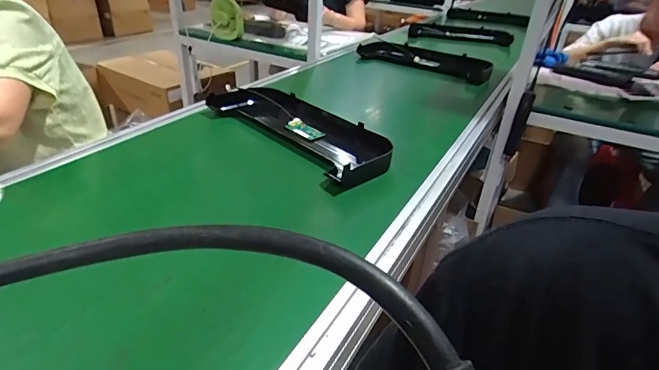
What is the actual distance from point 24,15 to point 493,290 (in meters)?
0.965

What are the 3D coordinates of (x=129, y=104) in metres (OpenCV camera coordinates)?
(-1.199, -0.483, 2.465)

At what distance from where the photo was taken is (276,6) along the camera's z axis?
200.3 cm

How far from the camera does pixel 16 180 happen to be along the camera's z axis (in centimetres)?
70.6

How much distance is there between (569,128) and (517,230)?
1224mm

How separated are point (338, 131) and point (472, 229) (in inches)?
27.45

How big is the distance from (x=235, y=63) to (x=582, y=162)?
1.843 m

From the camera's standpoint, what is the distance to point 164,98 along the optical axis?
2.201 metres

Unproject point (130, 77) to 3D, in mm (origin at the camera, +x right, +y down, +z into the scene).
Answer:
(-1105, -596, 2280)

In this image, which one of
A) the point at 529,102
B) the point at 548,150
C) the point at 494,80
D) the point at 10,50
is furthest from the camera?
the point at 548,150

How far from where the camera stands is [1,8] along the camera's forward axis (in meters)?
0.758

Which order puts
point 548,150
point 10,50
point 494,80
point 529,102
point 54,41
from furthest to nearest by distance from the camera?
point 548,150 > point 494,80 > point 529,102 > point 54,41 > point 10,50

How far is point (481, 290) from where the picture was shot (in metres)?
0.185

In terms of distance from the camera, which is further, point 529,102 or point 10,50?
point 529,102

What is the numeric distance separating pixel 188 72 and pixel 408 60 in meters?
1.097

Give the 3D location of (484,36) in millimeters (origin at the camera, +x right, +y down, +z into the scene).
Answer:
(791, -761, 2096)

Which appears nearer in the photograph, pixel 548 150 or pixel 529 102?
pixel 529 102

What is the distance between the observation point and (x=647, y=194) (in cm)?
172.6

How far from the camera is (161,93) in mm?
2170

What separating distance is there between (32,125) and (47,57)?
154mm

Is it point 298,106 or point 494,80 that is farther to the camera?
point 494,80

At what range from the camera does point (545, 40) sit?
1.477 metres

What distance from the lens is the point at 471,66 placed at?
1.461 metres
